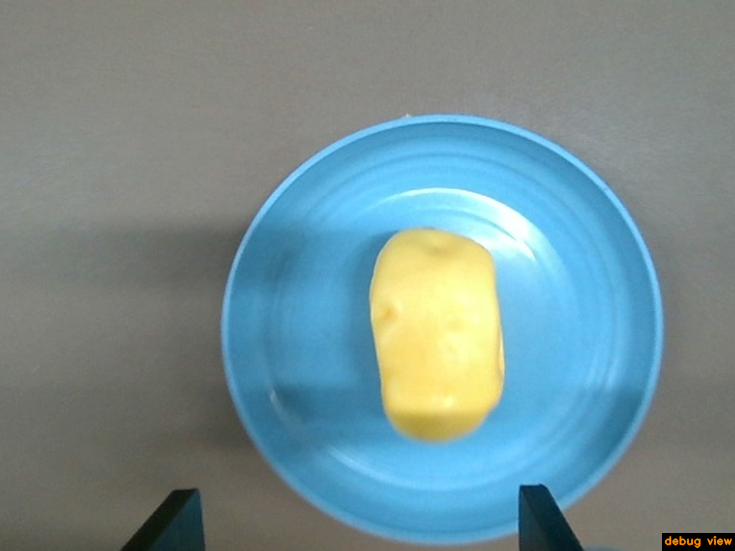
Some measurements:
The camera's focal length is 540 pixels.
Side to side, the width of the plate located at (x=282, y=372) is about 196 mm.
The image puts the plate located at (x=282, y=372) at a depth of 258 mm.
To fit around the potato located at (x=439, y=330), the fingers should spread 52 mm.
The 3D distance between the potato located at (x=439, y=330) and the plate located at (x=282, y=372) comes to 88 mm.
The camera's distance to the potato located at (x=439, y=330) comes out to 212 mm.
